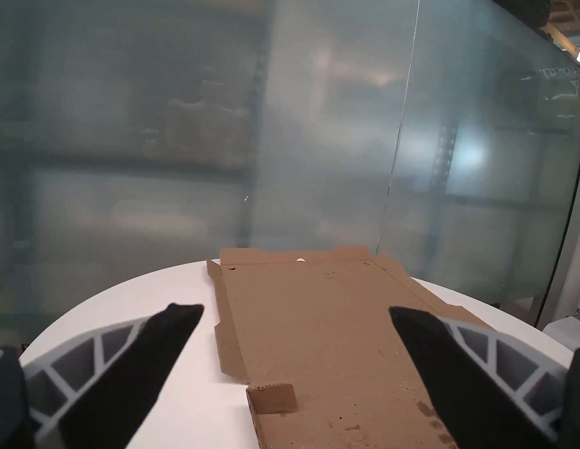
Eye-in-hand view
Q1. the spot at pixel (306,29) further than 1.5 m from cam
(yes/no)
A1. No.

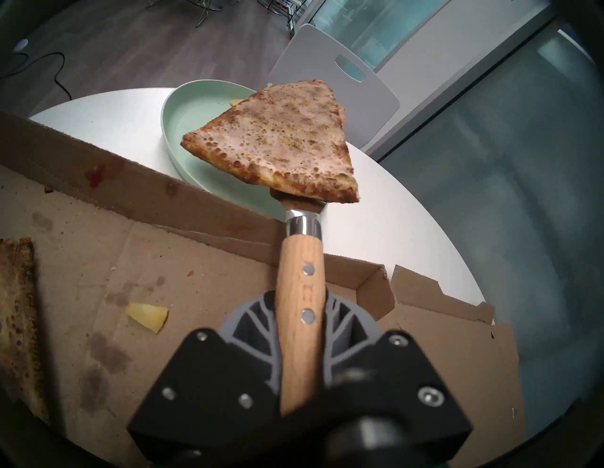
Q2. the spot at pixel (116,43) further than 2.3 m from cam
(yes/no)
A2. No.

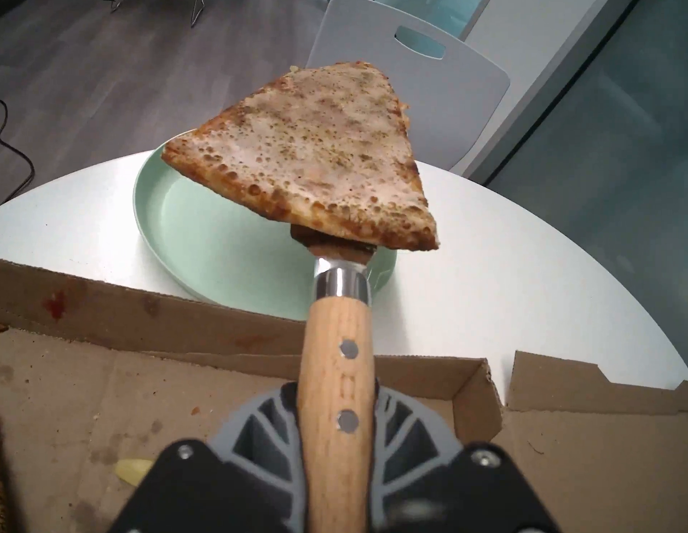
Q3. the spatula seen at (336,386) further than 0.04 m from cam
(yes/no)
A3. Yes.

